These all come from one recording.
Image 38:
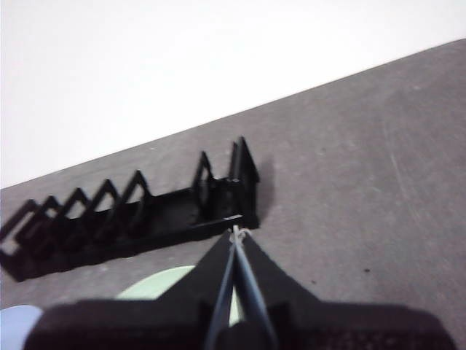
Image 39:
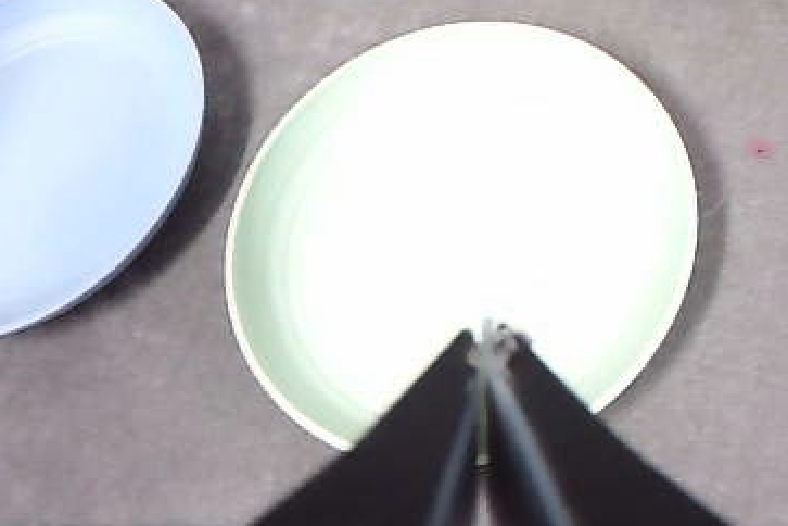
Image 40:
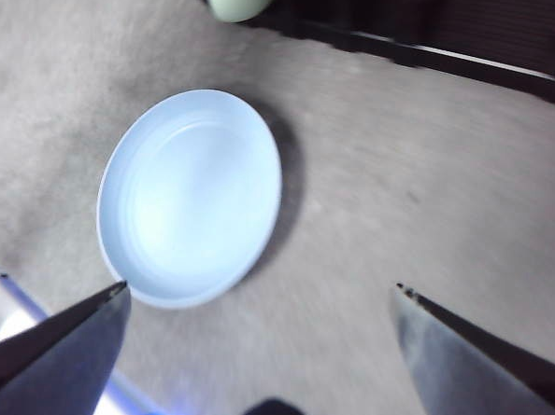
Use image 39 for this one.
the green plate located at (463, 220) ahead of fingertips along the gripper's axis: 27.8 centimetres
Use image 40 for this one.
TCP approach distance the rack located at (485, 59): 19.8 centimetres
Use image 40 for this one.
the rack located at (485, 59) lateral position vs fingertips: right: 15.2 centimetres
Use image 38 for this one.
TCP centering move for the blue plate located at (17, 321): left: 27.8 centimetres; down: 25.0 centimetres
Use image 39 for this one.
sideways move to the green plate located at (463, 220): left: 1.4 centimetres
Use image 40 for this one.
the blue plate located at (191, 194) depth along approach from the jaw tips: 26.3 centimetres
